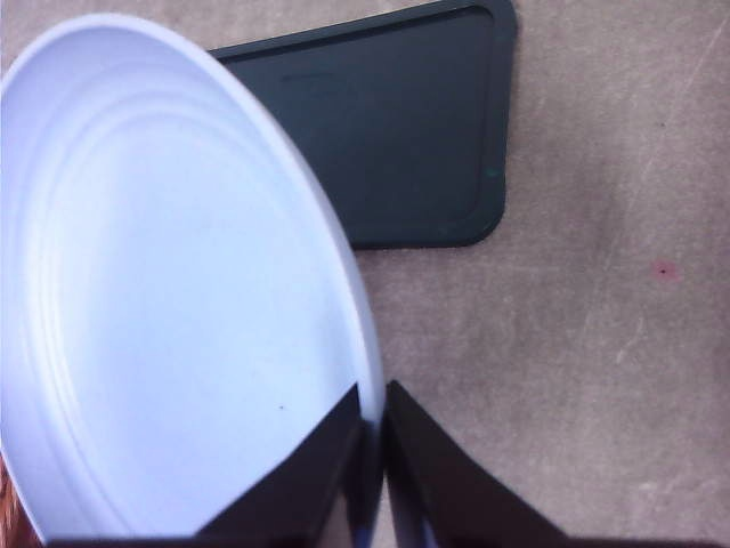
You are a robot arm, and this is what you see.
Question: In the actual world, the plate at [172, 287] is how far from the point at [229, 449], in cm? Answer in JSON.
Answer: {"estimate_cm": 5.7}

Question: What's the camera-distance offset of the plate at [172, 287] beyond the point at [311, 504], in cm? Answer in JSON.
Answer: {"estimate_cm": 10.3}

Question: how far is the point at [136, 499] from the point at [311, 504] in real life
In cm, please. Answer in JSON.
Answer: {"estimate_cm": 15.4}

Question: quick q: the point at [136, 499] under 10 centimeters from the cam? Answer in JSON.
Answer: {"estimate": false}

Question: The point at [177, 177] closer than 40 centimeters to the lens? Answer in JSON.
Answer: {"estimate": true}

